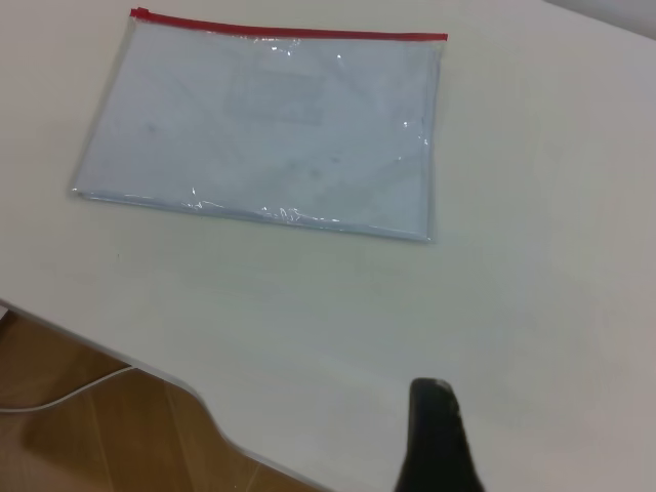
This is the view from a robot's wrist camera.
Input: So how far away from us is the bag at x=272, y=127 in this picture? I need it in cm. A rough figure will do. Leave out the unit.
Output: 59
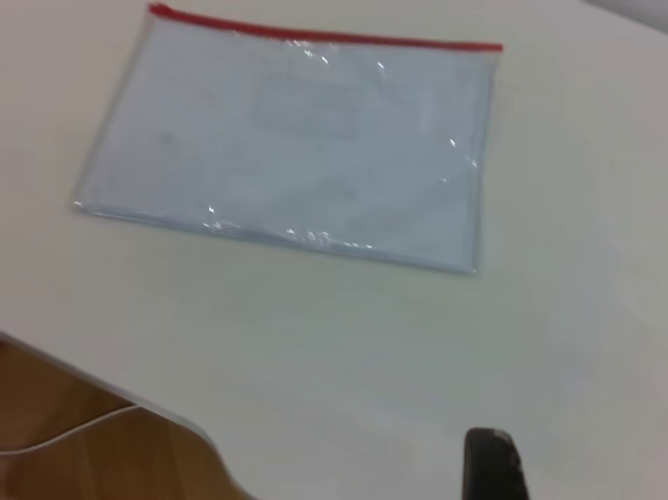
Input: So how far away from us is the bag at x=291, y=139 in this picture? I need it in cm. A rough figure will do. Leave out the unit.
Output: 59
